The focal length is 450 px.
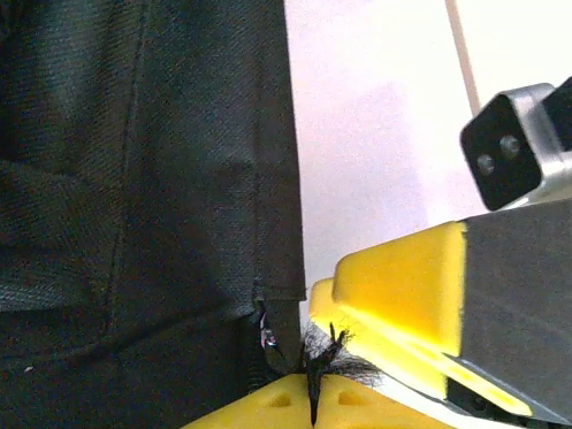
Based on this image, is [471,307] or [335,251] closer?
[471,307]

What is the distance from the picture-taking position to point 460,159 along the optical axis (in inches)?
16.88

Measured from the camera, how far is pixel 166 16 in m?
0.130

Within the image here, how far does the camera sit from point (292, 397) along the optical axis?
8.0 centimetres

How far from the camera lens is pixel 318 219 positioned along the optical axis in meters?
0.259

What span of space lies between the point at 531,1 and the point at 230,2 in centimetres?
47.9

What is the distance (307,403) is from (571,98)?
0.487 feet

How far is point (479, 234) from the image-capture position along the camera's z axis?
115mm

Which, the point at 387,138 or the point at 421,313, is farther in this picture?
the point at 387,138

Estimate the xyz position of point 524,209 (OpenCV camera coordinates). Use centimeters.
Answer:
(6.3, -0.1, 11.6)

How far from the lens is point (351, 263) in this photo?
0.130 metres

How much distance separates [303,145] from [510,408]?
7.03 inches

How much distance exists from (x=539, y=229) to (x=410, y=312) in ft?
0.133

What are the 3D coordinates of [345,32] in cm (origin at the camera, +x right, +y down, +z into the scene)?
(4.2, -12.5, 31.4)

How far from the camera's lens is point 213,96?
0.140 metres

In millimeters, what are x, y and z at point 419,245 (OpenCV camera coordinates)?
(35, 8, 118)

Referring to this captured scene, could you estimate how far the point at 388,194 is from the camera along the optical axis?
320 mm

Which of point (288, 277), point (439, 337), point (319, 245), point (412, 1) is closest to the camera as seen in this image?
point (439, 337)

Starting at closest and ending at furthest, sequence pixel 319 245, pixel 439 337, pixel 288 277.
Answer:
pixel 439 337, pixel 288 277, pixel 319 245

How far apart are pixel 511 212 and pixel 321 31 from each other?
0.214m

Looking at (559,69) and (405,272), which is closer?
(405,272)

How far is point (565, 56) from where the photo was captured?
1.575 ft
